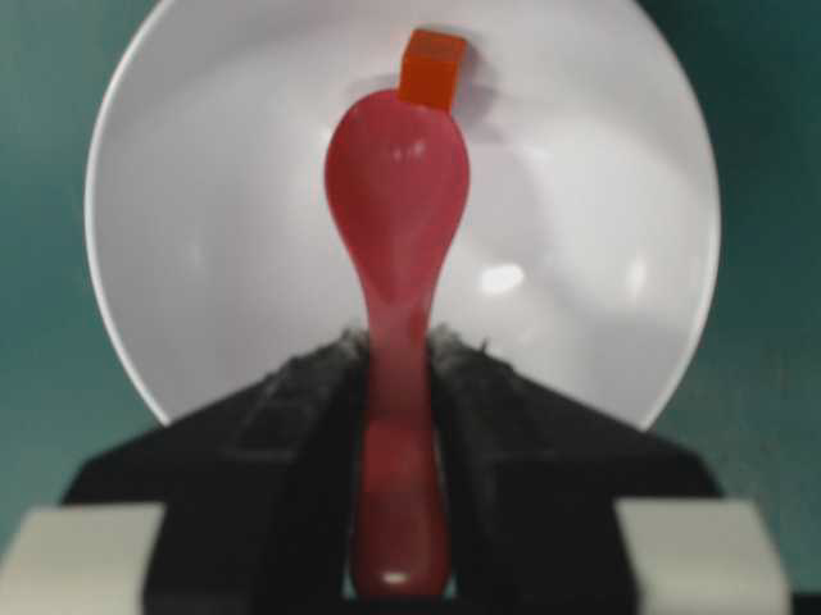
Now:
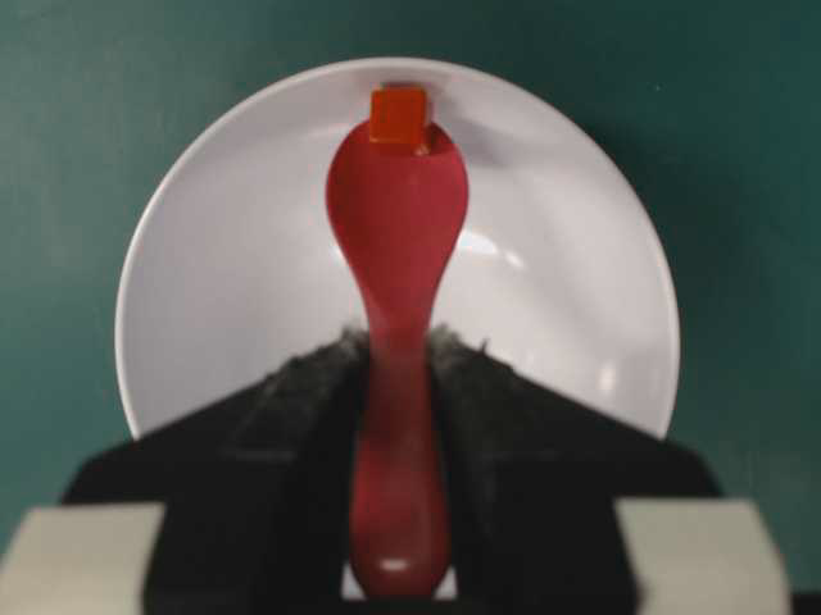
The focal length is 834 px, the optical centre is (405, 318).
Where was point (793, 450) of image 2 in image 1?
out of view
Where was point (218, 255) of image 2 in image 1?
[199, 134]
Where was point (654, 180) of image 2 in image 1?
[697, 50]
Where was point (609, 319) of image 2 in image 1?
[639, 214]
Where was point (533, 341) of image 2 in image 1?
[550, 234]
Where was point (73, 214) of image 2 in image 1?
[38, 83]
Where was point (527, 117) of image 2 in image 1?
out of view
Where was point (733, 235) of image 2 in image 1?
[781, 116]
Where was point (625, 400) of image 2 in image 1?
[652, 305]
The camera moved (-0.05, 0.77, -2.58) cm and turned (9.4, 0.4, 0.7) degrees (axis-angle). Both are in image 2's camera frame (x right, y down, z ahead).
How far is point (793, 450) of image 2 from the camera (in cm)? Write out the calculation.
In image 1: out of view, so can't triangulate
Depth by eye ≈ 28.7 cm
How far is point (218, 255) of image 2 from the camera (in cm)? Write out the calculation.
In image 1: (199, 134)
Lens distortion: small
With the camera's turn undone = (199, 134) rotated by (-9.4, -0.4, -0.7) degrees = (196, 276)
Parallax in x = 196 - 218 = -22 px
Pixels from centre = 196 - 405 = -209 px
Depth = (focal length * move right - pixels from centre * move ahead) / parallax = (834 * (-0.05) - (-209) * (-2.58)) / (-22) = (-41.7 - 539.22) / (-22) = -580.92 / (-22) = 26.4 cm
